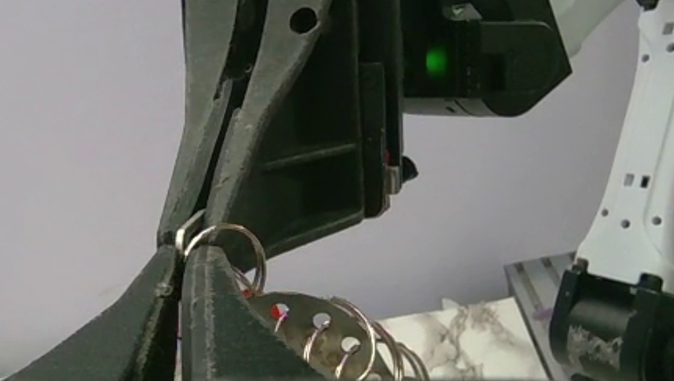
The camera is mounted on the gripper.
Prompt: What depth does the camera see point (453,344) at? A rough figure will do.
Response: In this image, the depth of point (453,344) is roughly 715 mm.

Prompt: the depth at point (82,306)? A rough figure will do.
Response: Point (82,306) sits 862 mm from the camera.

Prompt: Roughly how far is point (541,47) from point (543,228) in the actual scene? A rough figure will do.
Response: The estimated distance from point (543,228) to point (541,47) is 503 mm.

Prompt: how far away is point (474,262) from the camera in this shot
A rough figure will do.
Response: Along the camera's viewing axis, point (474,262) is 823 mm out.

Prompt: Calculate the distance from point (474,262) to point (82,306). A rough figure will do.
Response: The Euclidean distance from point (474,262) to point (82,306) measures 497 mm.

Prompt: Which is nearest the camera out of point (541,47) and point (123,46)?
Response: Of point (541,47) and point (123,46), the shallower in depth is point (541,47).

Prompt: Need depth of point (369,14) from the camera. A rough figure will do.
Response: The depth at point (369,14) is 224 mm.

